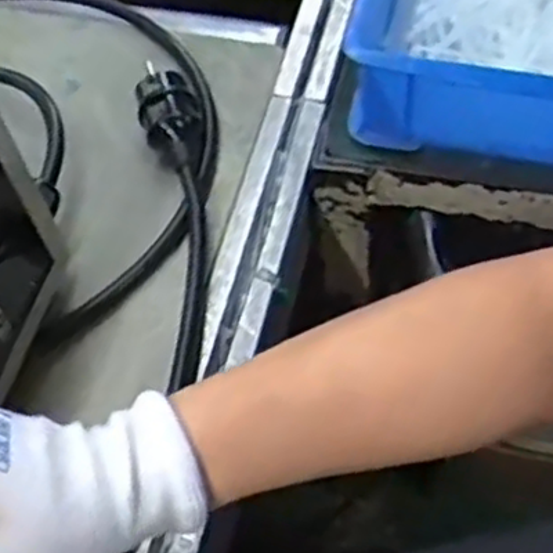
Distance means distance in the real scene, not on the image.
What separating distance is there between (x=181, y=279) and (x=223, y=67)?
0.190 meters

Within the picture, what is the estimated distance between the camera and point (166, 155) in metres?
0.558

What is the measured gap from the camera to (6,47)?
649 mm

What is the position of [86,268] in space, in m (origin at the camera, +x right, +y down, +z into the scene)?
(-0.115, -0.005, 0.538)

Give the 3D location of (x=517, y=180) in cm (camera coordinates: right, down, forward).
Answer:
(15.3, -6.1, 54.0)

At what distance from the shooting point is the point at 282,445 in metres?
0.352

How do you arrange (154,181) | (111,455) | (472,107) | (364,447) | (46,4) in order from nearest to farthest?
(111,455)
(364,447)
(472,107)
(154,181)
(46,4)

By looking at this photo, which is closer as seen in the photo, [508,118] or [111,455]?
[111,455]

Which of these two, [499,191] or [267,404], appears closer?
[267,404]

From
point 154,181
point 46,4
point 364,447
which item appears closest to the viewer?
point 364,447

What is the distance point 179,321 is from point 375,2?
246 millimetres

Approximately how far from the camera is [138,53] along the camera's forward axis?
0.620 m

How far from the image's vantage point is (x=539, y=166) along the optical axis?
0.542 m

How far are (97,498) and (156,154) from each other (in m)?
0.285

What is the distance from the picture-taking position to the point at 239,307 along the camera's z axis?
0.540 m

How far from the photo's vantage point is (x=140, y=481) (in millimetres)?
335

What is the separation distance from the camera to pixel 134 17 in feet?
2.141

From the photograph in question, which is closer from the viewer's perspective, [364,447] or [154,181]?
[364,447]

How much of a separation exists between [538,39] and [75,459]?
1.364 ft

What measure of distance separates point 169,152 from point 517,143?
22.0 cm

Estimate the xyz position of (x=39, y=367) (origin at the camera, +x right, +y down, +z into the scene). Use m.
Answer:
(-0.136, 0.052, 0.514)

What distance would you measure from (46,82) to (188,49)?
0.105 metres

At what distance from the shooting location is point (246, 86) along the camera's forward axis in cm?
61.8
